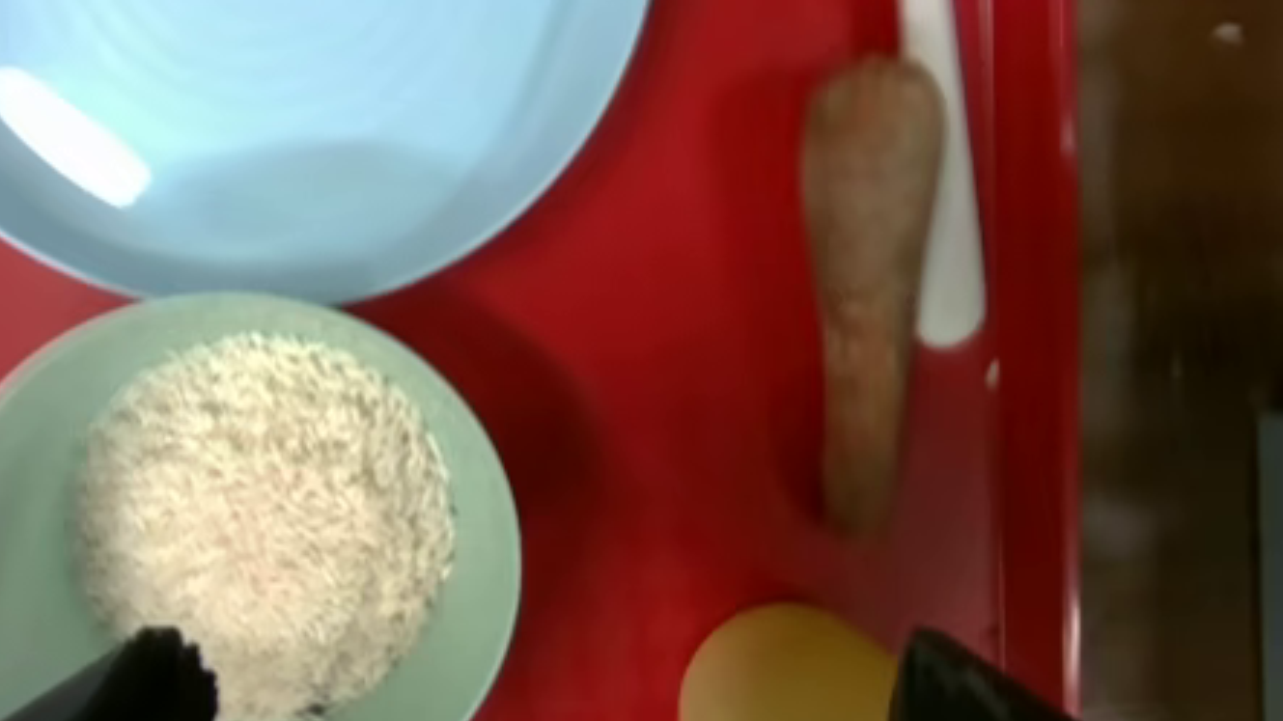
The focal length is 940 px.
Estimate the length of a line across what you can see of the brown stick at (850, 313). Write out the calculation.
True size ≈ 11.4 cm
Endpoints: (825, 498), (885, 62)
Apparent size = √((885 − 825)² + (498 − 62)²) = 440 px
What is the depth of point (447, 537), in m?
0.24
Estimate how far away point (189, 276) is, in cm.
22.5
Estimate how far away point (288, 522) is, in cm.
23.6
